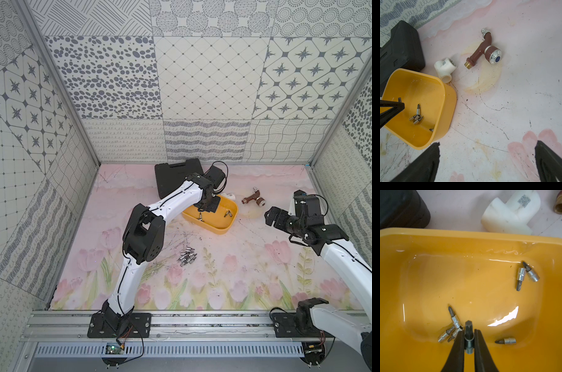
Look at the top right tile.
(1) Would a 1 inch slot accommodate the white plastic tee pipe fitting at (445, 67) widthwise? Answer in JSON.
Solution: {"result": false}
